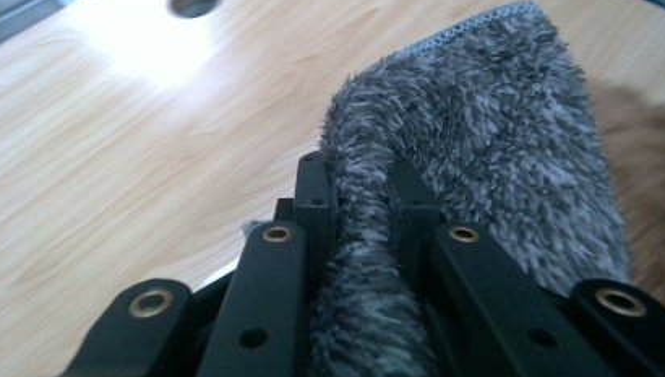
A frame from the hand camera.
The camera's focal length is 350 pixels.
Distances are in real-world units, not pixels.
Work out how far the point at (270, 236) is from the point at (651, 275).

roughly 9.2 inches

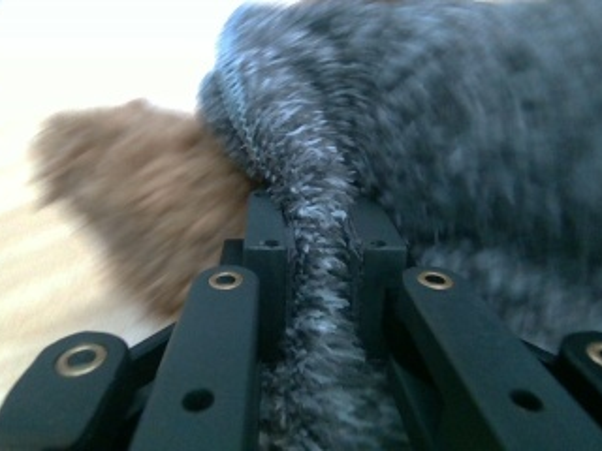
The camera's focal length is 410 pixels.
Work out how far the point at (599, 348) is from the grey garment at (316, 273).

roughly 2.0 inches

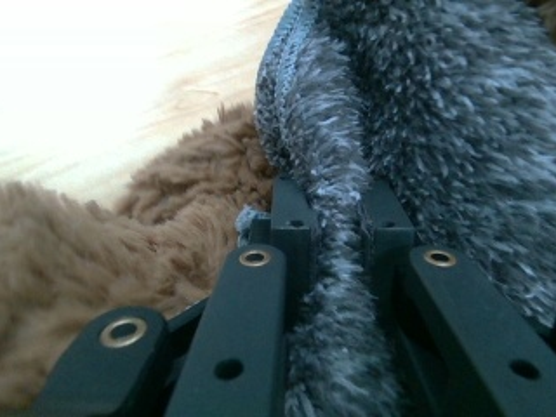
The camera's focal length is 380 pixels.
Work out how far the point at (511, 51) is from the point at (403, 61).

roughly 1.1 inches

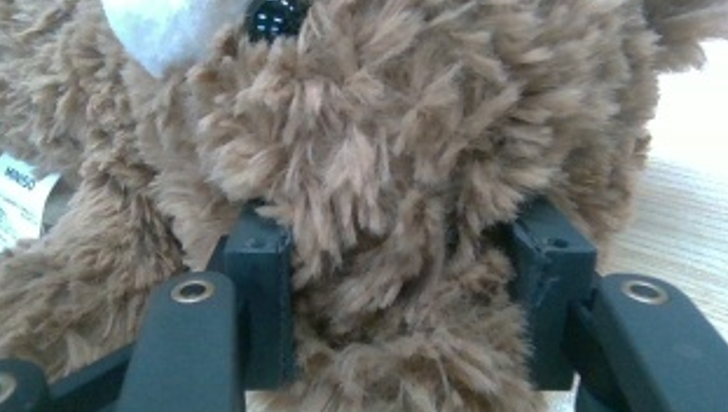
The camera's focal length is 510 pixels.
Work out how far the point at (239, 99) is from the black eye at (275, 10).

roughly 0.6 inches

